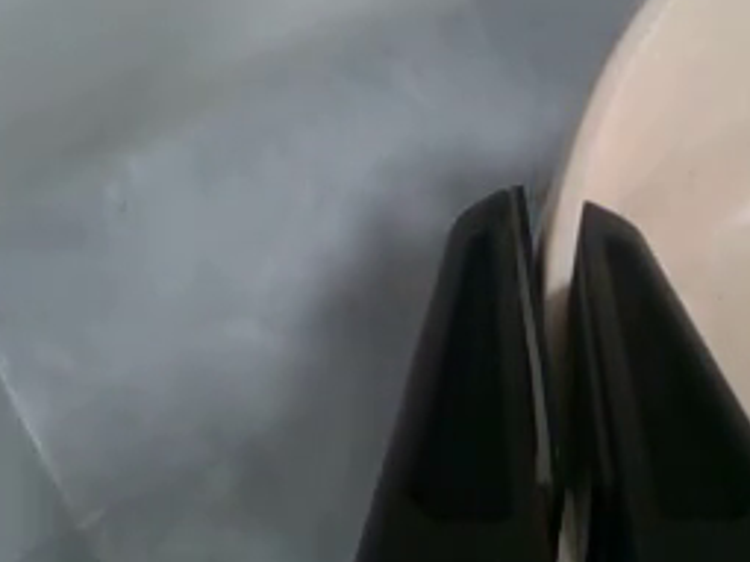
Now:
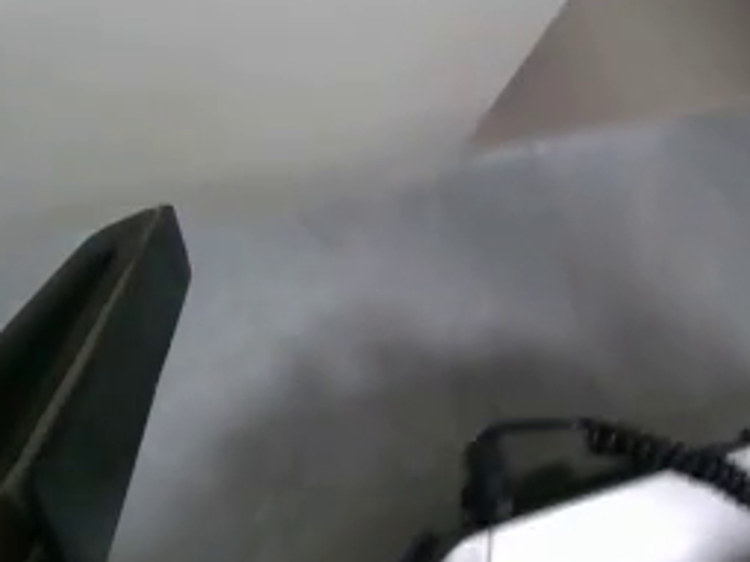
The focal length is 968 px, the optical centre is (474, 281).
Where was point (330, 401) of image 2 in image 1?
[413, 246]
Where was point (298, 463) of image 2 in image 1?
[395, 313]
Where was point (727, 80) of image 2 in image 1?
out of view
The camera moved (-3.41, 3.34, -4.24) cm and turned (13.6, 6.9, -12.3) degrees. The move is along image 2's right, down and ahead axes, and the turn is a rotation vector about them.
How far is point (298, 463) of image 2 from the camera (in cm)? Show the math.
Same point in image 1: (395, 313)
Lens distortion: small
Without the rotation = (395, 313) rotated by (-13.6, -6.9, 12.3) degrees = (240, 519)
Shift in x = 240 − 298 = -58 px
Pixels from centre = 240 − 474 = -234 px
Depth = (focal length × move right − pixels from centre × move ahead) ÷ shift = (968 × (-3.41) − (-234) × (-4.24)) ÷ (-58) = (-3300.88 − 992.16) ÷ (-58) = -4293.04 ÷ (-58) = 74.0 cm
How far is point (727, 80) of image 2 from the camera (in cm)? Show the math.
Same point in image 1: out of view, so can't triangulate
Depth by eye ≈ 61.7 cm
